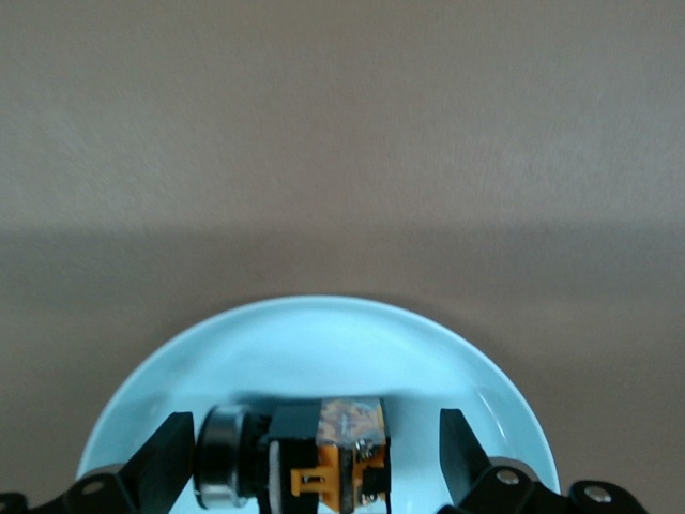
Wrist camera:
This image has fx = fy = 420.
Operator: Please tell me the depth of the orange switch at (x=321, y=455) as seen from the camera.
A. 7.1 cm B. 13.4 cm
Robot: B
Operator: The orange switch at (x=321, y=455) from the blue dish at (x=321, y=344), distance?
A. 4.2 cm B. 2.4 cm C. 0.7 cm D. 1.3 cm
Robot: A
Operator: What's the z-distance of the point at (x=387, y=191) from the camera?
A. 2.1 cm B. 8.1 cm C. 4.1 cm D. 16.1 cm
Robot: D
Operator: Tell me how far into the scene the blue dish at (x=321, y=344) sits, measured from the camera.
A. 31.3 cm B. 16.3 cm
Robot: B
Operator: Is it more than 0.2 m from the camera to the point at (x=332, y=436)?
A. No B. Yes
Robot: A
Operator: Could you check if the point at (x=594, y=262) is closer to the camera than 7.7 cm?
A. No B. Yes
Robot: A
